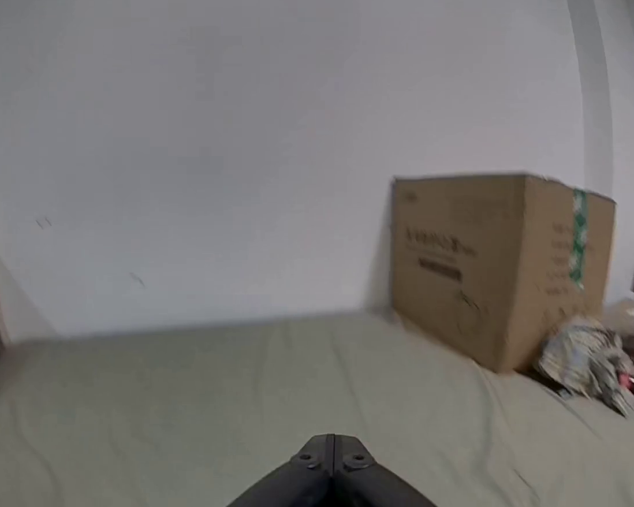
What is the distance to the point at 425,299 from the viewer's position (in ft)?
3.42

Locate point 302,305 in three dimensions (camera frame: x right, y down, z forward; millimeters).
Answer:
(-54, 189, 1178)

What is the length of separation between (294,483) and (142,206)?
3.536 feet

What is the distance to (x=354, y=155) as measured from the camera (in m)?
1.16

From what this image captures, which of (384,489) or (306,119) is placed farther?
(306,119)

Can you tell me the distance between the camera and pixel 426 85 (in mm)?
1189

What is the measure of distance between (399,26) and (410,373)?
1.28 metres

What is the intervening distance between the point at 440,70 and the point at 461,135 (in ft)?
0.97

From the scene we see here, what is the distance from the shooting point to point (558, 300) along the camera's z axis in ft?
2.39

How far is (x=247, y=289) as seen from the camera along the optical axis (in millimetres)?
1111

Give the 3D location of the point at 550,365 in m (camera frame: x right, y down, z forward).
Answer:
(0.574, 0.260, 0.634)

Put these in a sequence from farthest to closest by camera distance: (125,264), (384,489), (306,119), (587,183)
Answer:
1. (587,183)
2. (306,119)
3. (125,264)
4. (384,489)

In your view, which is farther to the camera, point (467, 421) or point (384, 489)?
point (467, 421)

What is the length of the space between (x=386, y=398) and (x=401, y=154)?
0.91 m

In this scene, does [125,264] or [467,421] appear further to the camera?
[125,264]

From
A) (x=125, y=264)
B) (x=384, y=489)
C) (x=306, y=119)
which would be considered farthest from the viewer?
(x=306, y=119)

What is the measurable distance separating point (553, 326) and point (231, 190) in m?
1.06

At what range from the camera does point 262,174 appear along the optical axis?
1.07 m

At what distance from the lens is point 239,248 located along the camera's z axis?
1.08 m

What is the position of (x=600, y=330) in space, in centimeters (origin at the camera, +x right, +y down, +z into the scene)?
(79.5, 18.8, 67.2)

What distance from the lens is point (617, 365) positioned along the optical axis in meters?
0.57

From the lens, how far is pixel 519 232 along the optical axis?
664mm

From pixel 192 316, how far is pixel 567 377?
3.721 ft
